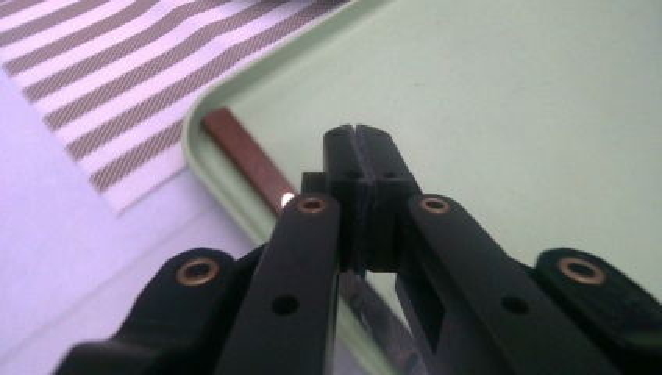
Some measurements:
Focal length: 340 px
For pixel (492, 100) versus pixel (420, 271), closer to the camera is pixel (420, 271).
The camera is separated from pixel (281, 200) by 15.3 centimeters.
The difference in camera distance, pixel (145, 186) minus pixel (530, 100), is -2.4 centimeters.
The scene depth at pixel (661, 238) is 16.3 centimeters.
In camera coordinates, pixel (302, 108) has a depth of 17.8 centimeters.
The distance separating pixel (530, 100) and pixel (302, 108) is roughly 12.4 centimeters.
